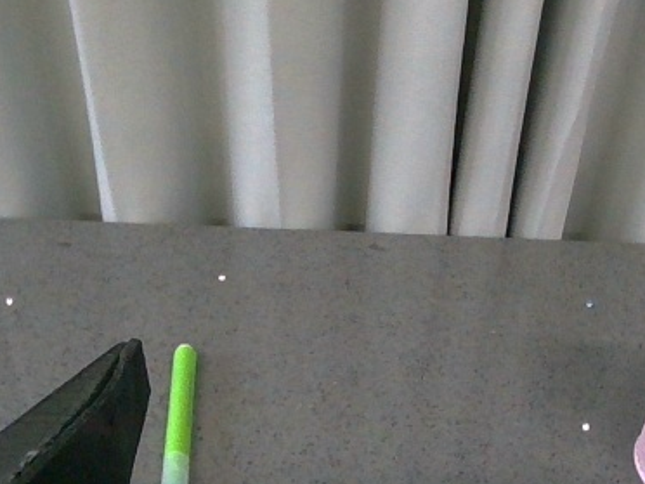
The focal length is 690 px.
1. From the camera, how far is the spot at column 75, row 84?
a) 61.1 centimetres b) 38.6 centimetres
a)
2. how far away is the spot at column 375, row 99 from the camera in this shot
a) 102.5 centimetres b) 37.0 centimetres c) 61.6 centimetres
c)
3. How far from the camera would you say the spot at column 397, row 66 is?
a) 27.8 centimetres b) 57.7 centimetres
b)
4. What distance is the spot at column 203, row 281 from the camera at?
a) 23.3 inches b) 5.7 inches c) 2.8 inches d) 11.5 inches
a)
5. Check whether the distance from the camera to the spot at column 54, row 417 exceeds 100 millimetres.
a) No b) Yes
a)
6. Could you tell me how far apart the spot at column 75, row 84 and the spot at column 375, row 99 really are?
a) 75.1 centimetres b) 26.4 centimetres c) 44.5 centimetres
b)
